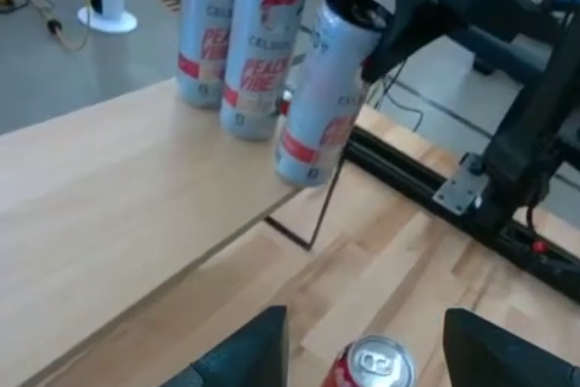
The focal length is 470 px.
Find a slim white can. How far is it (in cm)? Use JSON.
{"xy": [324, 88], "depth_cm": 34.8}
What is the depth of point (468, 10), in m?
0.26
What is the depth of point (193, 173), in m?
0.40
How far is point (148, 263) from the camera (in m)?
0.33
